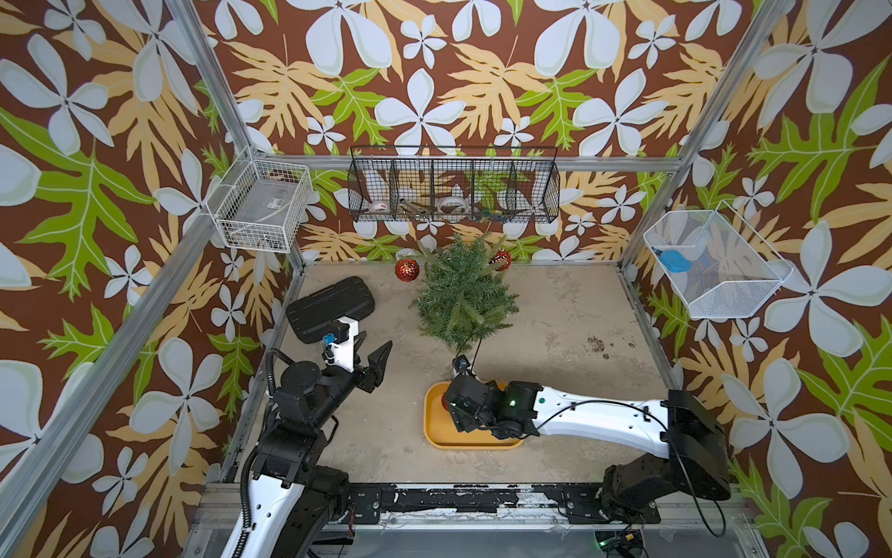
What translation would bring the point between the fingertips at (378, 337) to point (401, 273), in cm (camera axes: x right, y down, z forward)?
3.7, -13.5, 7.1
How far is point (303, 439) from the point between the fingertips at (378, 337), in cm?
23.5
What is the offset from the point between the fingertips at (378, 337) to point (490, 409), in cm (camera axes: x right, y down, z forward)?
21.4, 11.5, -9.6
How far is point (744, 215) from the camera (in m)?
0.763
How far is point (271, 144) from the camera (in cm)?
93.0
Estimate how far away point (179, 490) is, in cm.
70.1
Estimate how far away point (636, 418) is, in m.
0.461
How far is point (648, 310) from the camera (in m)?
1.149
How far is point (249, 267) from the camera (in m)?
0.967
